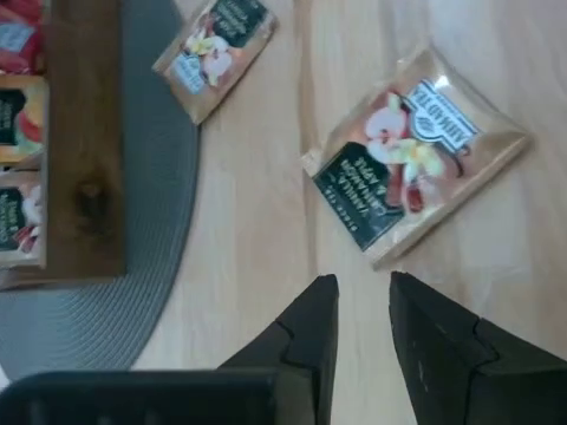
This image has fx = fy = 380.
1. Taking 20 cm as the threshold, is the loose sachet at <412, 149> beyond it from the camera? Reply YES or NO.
NO.
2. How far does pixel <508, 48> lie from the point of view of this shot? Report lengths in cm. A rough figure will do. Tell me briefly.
About 13 cm from the camera.
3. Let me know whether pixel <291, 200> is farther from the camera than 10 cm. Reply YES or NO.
YES.
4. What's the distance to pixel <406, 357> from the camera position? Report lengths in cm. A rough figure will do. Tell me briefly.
Close to 9 cm.
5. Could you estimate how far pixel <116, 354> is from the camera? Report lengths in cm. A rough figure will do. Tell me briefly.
Its depth is about 27 cm.
